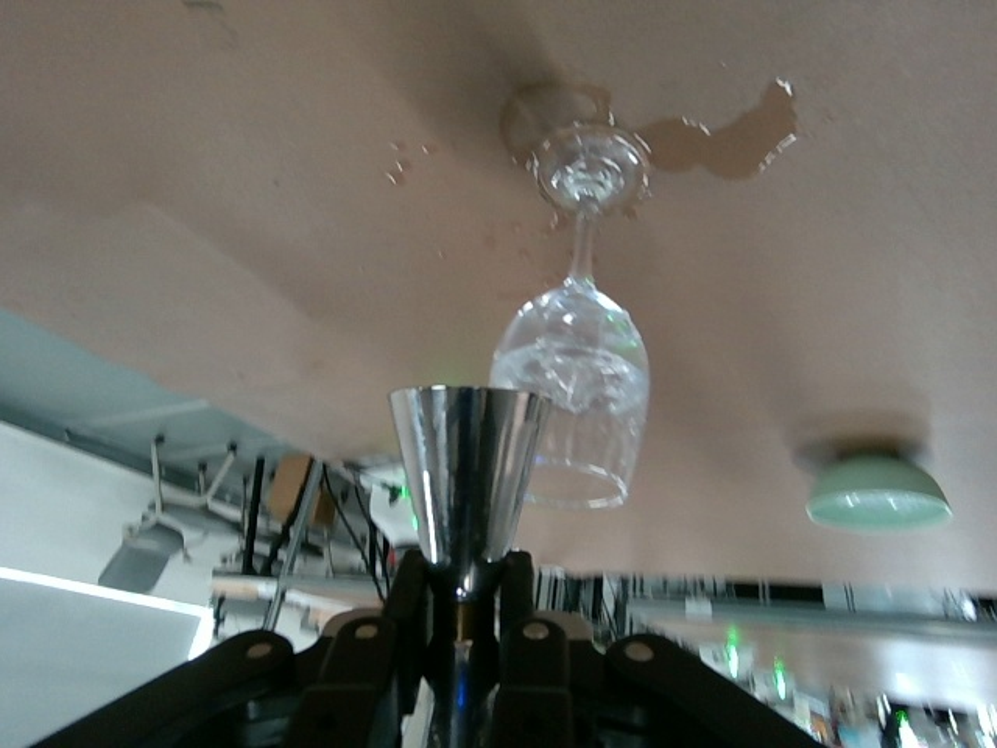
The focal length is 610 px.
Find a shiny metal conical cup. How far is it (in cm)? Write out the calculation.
Position in the image: (465, 437)
Opposite edges: (458, 599), (470, 389)
Span in pixels = sqrt((470 - 458)^2 + (599 - 389)^2) = 210 px
True span ≈ 4.8 cm
Distance = focal length * true span / span in pixels = 610 * 4.8 / 210 = 13.9 cm
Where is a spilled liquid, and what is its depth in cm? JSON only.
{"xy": [742, 147], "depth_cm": 32.7}
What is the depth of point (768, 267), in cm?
40.9
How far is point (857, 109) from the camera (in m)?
0.30
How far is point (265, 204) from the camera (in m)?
0.42
